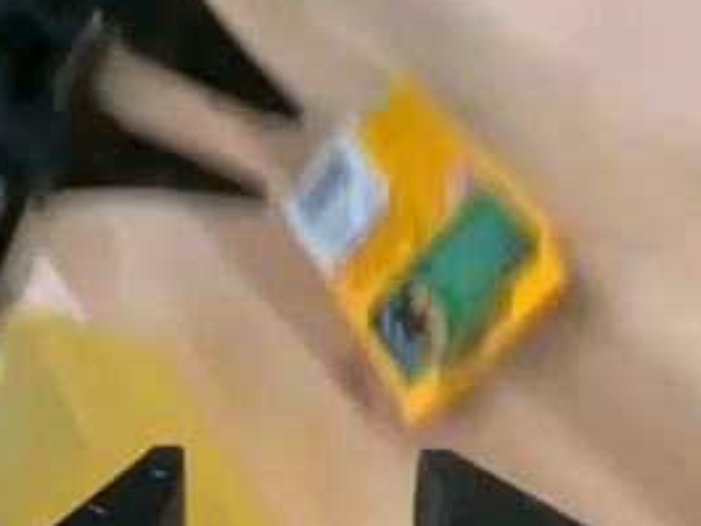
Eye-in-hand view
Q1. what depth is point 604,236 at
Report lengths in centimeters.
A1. 26.1 cm.

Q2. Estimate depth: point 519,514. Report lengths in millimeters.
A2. 85 mm.

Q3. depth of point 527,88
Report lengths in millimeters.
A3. 287 mm.

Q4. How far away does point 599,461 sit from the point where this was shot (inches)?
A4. 9.8 in.

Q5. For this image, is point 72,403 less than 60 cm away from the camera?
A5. Yes.

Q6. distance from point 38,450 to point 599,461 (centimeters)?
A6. 28.6 cm.

